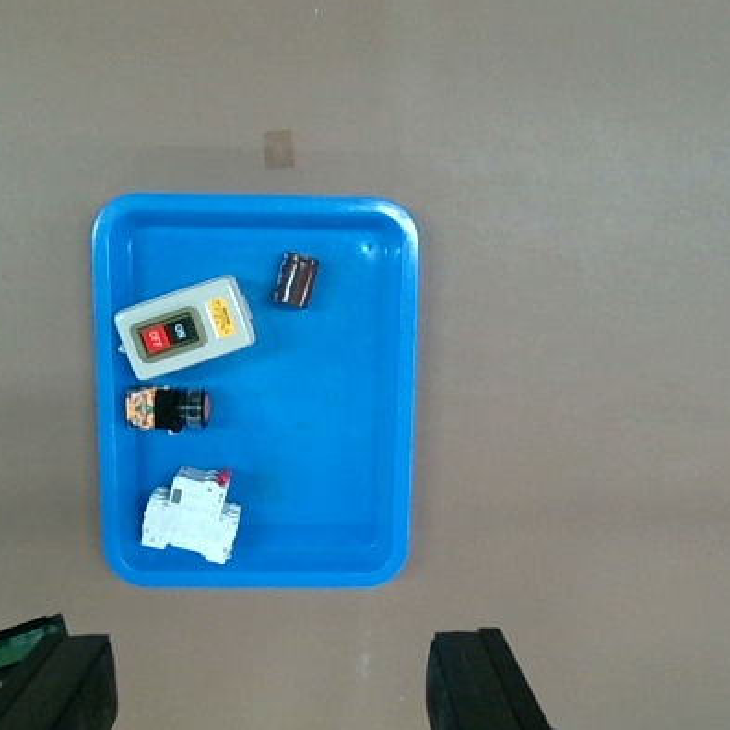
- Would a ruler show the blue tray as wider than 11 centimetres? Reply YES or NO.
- YES.
